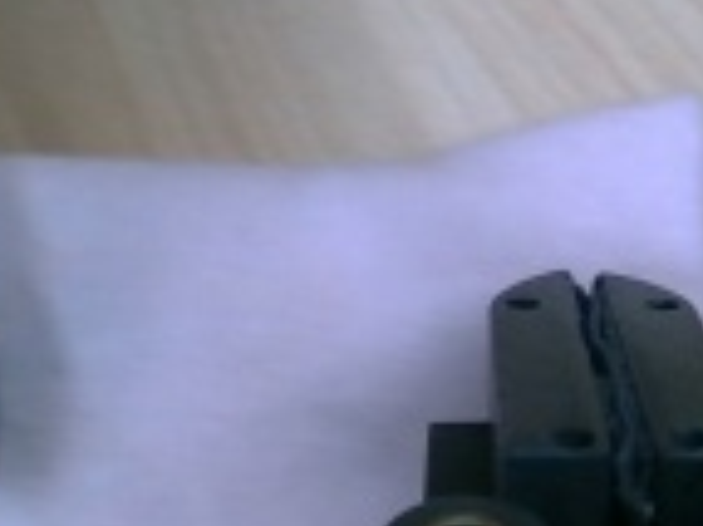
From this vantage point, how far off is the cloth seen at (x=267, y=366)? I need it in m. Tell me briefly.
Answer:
The cloth seen at (x=267, y=366) sits 0.099 m from the camera.
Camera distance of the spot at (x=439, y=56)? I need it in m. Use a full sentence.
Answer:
The picture puts the spot at (x=439, y=56) at a depth of 0.148 m.
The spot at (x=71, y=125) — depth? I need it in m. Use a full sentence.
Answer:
From the viewpoint of this photo, the spot at (x=71, y=125) is 0.142 m away.
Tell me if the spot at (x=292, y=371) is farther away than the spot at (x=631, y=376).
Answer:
Yes
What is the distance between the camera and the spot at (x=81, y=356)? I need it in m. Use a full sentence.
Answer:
Seen from the camera, the spot at (x=81, y=356) lies at a depth of 0.108 m.
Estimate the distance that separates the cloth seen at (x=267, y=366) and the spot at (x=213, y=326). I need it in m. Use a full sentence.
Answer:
In the real scene, the cloth seen at (x=267, y=366) and the spot at (x=213, y=326) are separated by 0.010 m, point to point.
